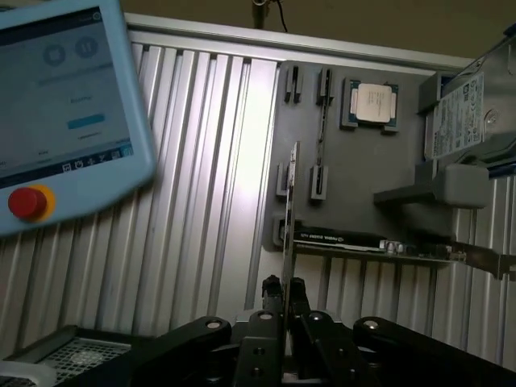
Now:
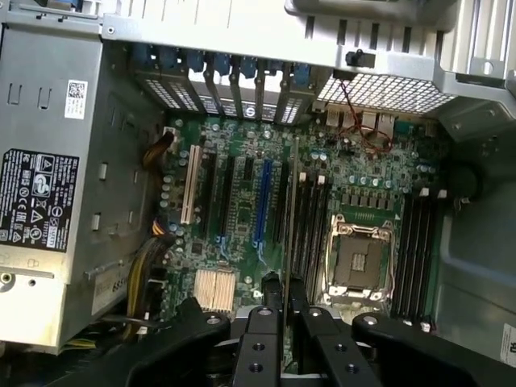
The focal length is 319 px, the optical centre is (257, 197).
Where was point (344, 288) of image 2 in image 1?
out of view
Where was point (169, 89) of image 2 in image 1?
out of view
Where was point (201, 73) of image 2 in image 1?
out of view
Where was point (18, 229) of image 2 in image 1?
out of view
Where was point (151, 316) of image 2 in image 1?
out of view
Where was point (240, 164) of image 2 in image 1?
out of view
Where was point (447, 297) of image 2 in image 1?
out of view
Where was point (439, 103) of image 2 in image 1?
out of view
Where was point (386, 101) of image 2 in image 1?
out of view
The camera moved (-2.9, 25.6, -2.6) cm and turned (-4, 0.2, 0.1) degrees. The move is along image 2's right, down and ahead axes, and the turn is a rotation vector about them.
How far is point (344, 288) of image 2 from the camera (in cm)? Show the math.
Match in image 1: out of view, so can't triangulate
Depth by eye ≈ 35.5 cm
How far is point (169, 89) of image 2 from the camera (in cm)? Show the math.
Match in image 1: out of view, so can't triangulate
Depth by eye ≈ 28.4 cm
